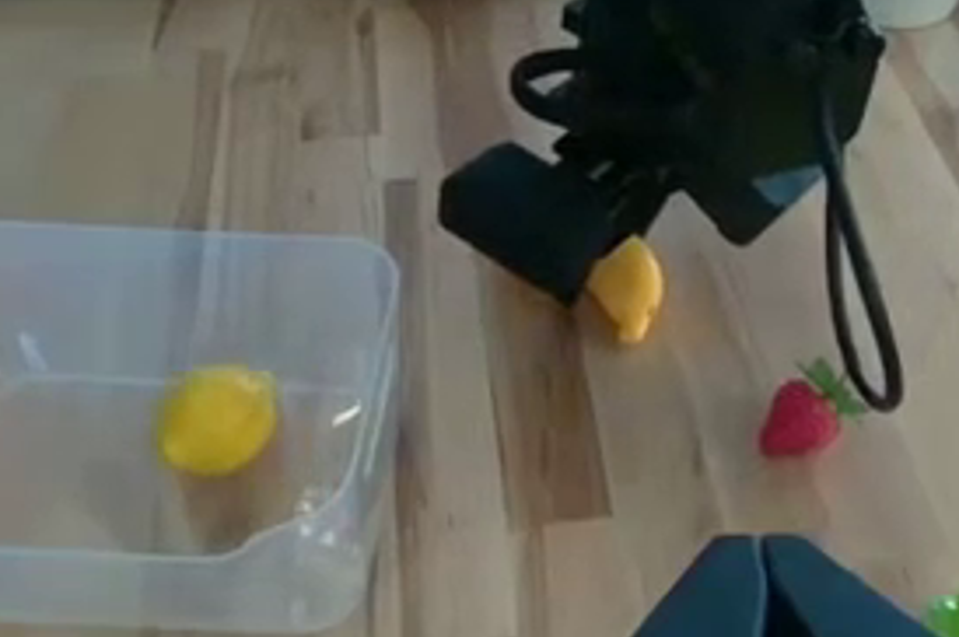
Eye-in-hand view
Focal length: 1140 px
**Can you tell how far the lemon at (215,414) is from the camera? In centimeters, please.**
about 45 cm

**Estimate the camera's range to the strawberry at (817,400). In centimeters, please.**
about 49 cm

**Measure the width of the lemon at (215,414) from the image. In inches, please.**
about 2 in

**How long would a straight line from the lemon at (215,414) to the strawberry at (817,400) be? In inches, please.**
about 10 in

